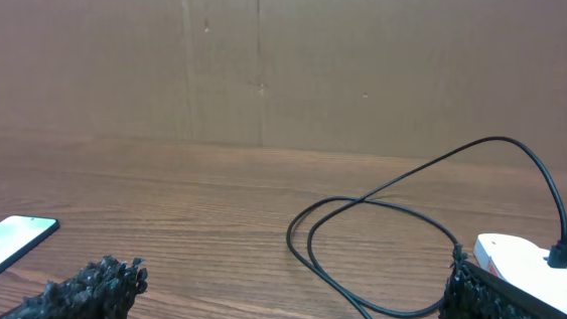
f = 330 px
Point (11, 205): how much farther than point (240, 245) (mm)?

84

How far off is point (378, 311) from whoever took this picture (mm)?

301

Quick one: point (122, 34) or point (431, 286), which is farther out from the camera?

point (122, 34)

